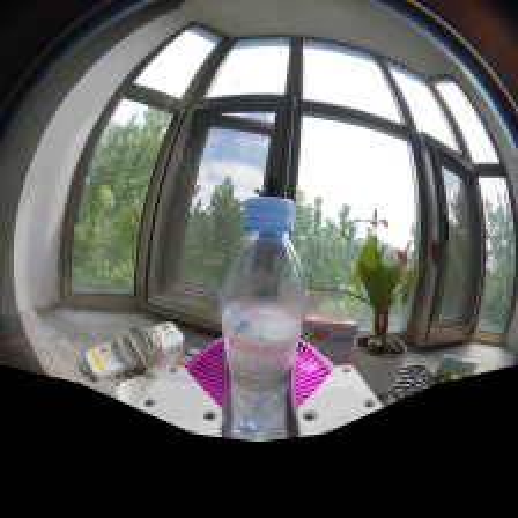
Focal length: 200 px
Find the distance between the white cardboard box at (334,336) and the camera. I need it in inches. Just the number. 17.9
